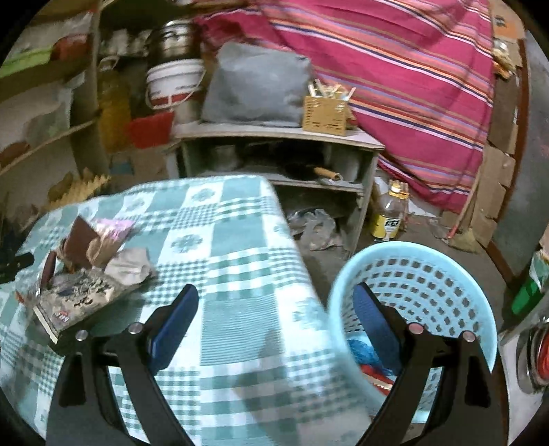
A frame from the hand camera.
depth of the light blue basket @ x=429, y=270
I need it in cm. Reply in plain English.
Measured from the camera, the light blue basket @ x=429, y=270 is 26.5 centimetres away.
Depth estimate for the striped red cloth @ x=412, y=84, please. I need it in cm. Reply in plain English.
The distance between the lens and the striped red cloth @ x=412, y=84 is 73.4 centimetres.
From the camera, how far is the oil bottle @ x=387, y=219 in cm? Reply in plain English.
The oil bottle @ x=387, y=219 sits 95.0 centimetres from the camera.
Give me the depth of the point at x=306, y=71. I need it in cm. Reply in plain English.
The point at x=306, y=71 sits 62.2 centimetres from the camera.
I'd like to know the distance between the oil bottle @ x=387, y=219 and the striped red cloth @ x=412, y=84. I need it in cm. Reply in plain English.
The real-world distance between the oil bottle @ x=387, y=219 and the striped red cloth @ x=412, y=84 is approximately 72.8 centimetres.
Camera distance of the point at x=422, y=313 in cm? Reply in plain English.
In camera coordinates, the point at x=422, y=313 has a depth of 28.1 centimetres.
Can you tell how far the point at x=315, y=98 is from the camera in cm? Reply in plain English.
The point at x=315, y=98 is at a depth of 63.0 centimetres.
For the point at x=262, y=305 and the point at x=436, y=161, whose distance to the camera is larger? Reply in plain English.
Measured from the camera, the farther of the point at x=262, y=305 and the point at x=436, y=161 is the point at x=436, y=161.
